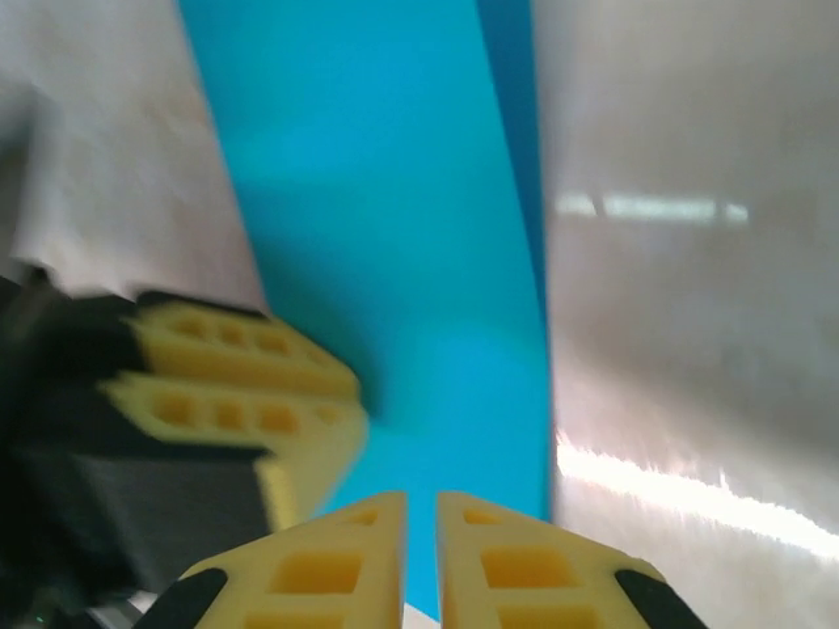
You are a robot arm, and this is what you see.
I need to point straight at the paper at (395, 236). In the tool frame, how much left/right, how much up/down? left: 0.7 cm and up: 3.2 cm
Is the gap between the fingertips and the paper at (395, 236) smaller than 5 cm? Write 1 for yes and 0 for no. 0
